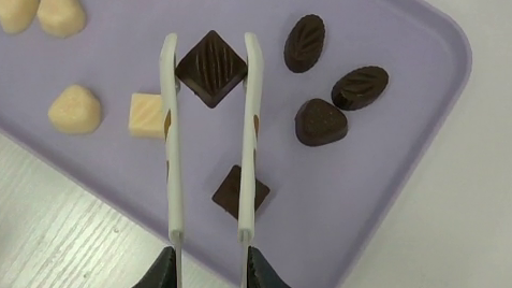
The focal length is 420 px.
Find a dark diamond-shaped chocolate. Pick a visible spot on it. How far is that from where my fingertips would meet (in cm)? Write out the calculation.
Where the fingertips would meet: at (212, 261), depth ≈ 14.9 cm
Dark diamond-shaped chocolate: at (211, 70), depth ≈ 19.0 cm
Ahead = object depth − fingertip depth = 19.0 − 14.9 = 4.1 cm
Right of the fingertips ≈ -0.1 cm
Down from the fingertips ≈ -8.1 cm
Total distance = √(ahead² + right² + down²) = √(4.1² + (-0.1)² + (-8.1)²) = 9.1 cm
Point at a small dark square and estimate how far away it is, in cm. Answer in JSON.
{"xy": [225, 197], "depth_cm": 25.7}
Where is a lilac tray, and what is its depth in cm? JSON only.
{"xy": [333, 190], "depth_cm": 27.3}
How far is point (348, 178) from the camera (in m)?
0.274
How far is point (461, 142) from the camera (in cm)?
27.6
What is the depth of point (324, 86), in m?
0.279
